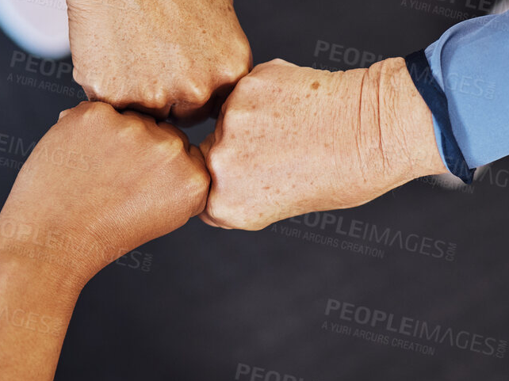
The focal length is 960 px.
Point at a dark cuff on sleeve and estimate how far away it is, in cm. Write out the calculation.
Pixel: (438, 114)
Edges: (413, 53), (466, 181)
Span in pixels = sqrt((466 - 413)**2 + (181 - 53)**2) = 139 px
Real span ~ 8.8 cm
Distance = focal length * real span / span in pixels = 960 * 8.8 / 139 = 60.8 cm
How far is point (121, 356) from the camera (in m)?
0.93
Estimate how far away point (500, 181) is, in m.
0.96
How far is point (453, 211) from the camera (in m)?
0.96
